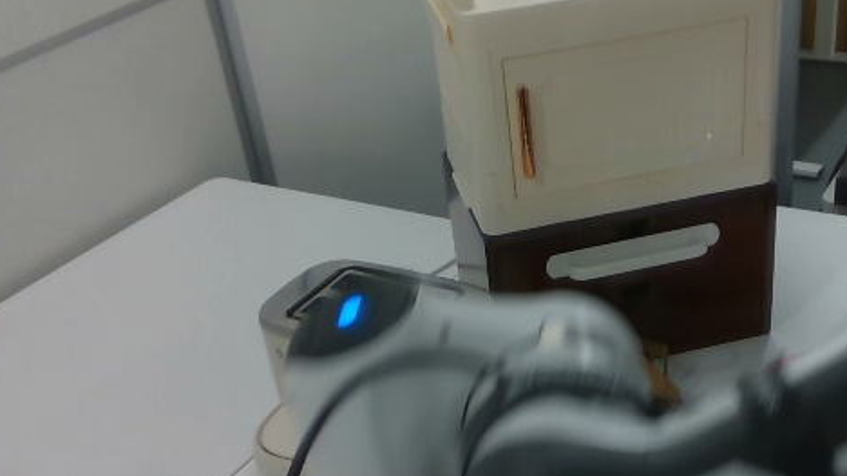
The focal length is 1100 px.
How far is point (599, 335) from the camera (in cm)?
53.3
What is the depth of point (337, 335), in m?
0.507
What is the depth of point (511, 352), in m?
0.525
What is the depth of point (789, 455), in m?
0.446
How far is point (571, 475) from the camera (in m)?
0.444
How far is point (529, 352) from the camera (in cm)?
51.9
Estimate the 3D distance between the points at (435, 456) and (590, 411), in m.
0.093
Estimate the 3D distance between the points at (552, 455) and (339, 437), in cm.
11.7
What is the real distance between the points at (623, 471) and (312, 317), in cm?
17.9
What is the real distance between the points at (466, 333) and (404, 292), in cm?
3.5
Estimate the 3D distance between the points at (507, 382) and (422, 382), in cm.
4.0
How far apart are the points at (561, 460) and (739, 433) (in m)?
0.072
